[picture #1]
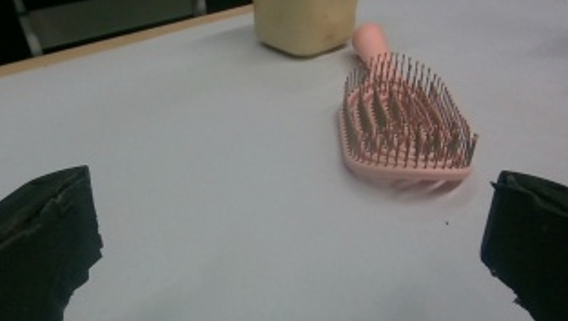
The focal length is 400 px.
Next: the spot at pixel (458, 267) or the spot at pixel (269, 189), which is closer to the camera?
The spot at pixel (458, 267).

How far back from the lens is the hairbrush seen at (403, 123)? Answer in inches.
10.3 inches.

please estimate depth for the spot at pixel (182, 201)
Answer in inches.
8.6 inches.

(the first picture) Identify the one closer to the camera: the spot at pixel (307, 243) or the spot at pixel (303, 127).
The spot at pixel (307, 243).

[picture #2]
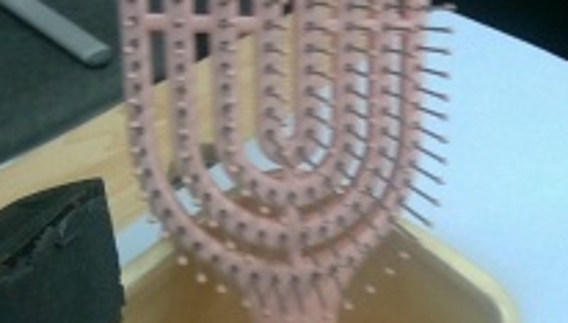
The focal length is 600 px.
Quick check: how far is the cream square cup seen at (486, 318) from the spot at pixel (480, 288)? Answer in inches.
0.3 inches.

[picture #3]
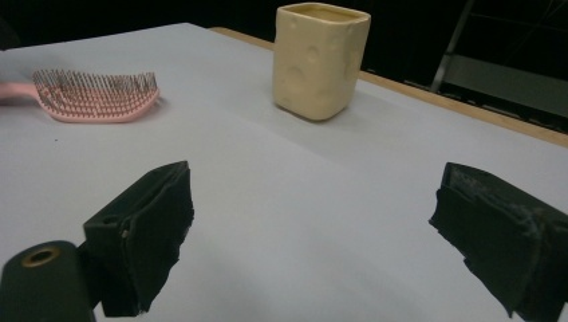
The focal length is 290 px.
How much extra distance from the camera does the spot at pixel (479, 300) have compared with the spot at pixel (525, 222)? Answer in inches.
4.6 inches.

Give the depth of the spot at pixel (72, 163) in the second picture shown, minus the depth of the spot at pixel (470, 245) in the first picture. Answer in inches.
6.3 inches.

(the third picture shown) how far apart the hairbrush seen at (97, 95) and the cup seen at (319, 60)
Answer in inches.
9.6 inches.

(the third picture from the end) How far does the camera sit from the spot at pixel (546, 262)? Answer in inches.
3.1 inches.

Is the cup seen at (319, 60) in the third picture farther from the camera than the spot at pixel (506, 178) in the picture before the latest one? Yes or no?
No.

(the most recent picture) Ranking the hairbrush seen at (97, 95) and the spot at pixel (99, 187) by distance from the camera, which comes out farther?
The hairbrush seen at (97, 95).

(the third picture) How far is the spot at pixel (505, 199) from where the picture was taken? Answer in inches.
2.8 inches.

